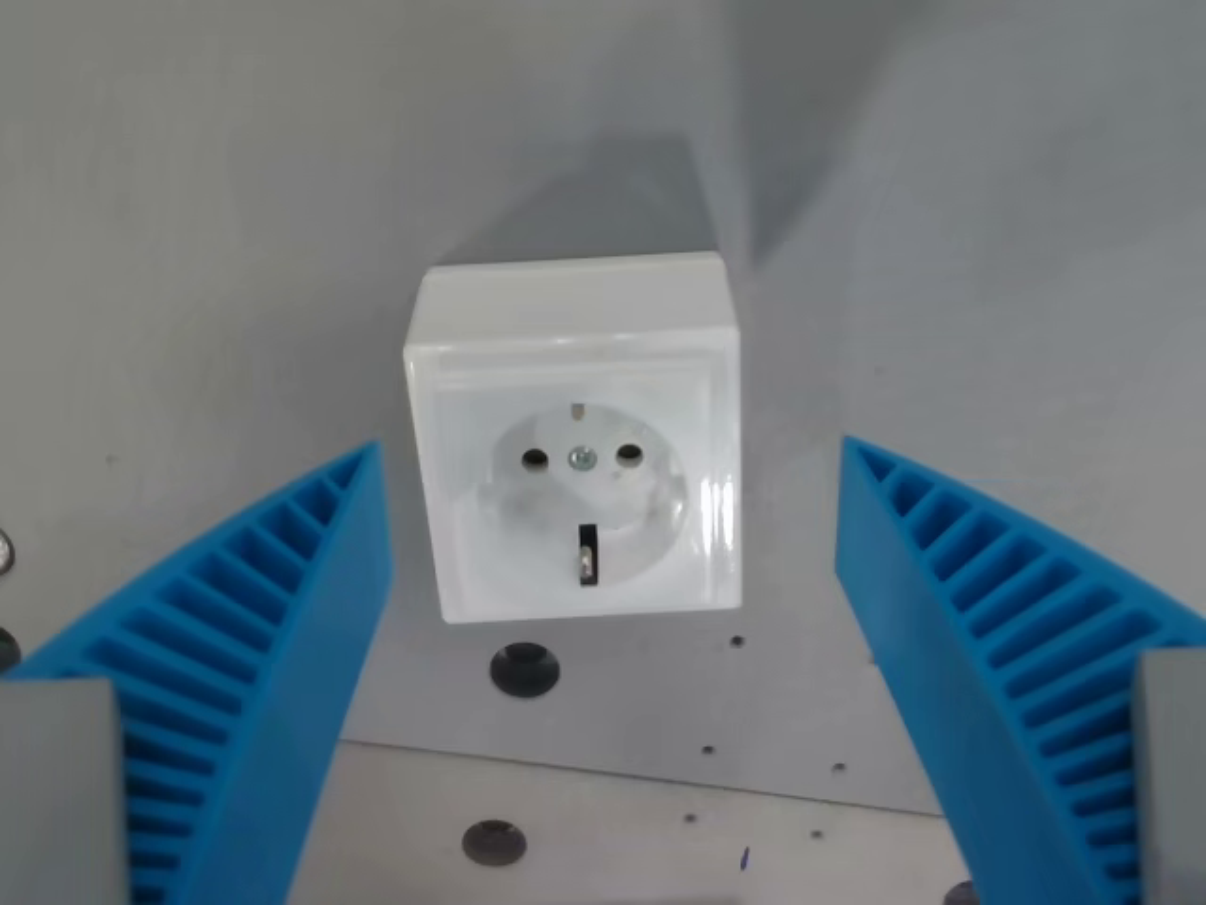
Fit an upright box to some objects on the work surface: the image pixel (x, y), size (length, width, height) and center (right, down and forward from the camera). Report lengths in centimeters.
white power socket: [577, 421], [6.1, 6.0, 4.9], [-0.4, -0.5, 23.5] cm

